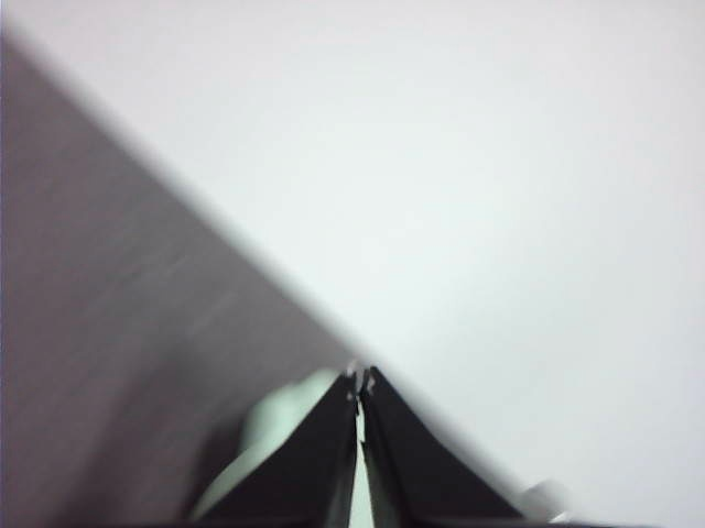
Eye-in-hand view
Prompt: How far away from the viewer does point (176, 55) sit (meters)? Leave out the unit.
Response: 0.628

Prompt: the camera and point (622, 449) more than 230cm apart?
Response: No

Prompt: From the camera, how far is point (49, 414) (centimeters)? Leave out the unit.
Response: 29.5

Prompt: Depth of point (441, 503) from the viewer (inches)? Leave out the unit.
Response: 2.7

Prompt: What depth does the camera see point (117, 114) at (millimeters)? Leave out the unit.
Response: 647

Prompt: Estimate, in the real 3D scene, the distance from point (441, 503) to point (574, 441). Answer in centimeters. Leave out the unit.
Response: 102.8

